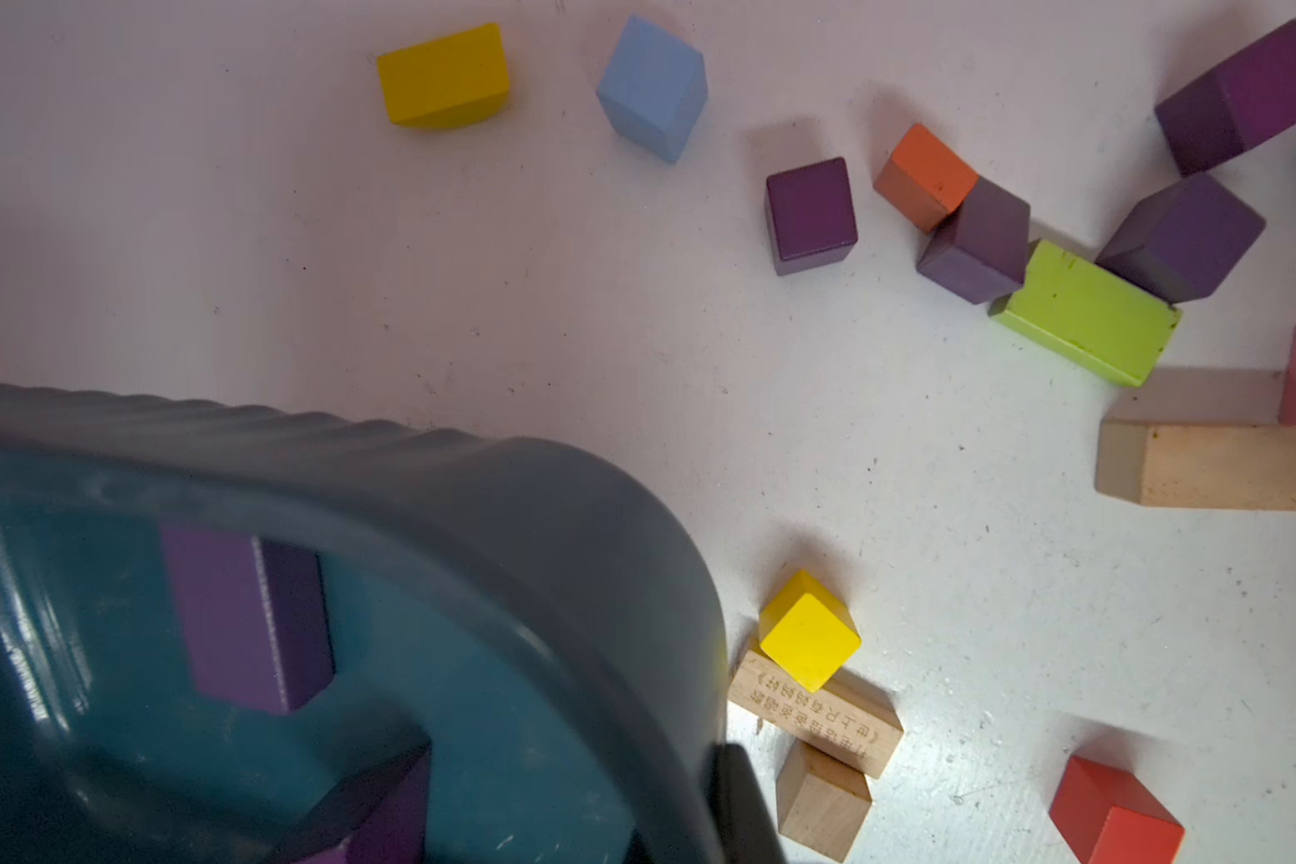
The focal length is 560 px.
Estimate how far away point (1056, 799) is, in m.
0.249
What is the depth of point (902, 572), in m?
0.246
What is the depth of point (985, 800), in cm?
25.4
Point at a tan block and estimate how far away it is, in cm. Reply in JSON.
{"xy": [1206, 465], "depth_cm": 20.3}
